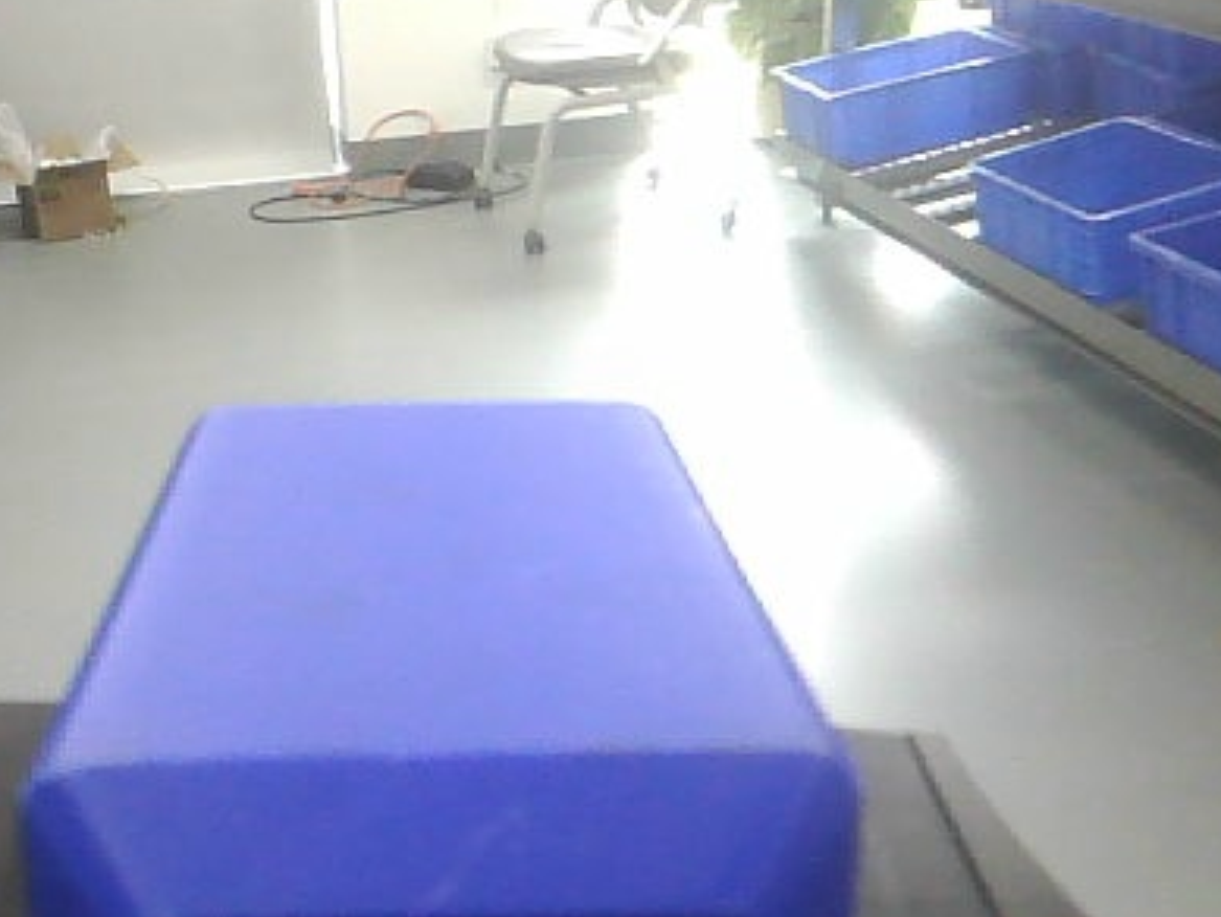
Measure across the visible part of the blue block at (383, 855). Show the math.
Physical size ≈ 4.1 cm
Edges: (29, 855), (855, 855)
Size in the image = 855 - 29 = 826 px
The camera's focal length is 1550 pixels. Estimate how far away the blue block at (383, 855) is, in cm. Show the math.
Depth = focal length · physical size / size in the image = 1550 · 4.1 / 826 = 7.7 cm
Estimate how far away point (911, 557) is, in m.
2.228
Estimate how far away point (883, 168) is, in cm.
326.8
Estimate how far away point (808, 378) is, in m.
2.829
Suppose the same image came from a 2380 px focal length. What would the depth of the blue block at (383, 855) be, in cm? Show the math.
Depth = focal length · physical size / size in the image = 2380 · 4.1 / 826 = 11.8 cm
